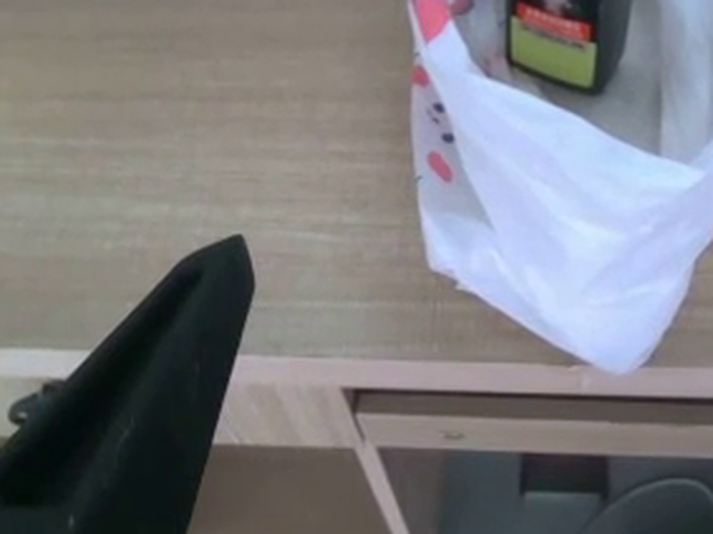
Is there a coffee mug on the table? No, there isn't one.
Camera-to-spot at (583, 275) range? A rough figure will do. 281 mm.
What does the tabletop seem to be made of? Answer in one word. Wood
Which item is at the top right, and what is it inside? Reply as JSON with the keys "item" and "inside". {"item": "dark container with a red and yellow-green label", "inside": "white bag"}
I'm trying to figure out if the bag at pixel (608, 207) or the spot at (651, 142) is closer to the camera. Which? The bag at pixel (608, 207).
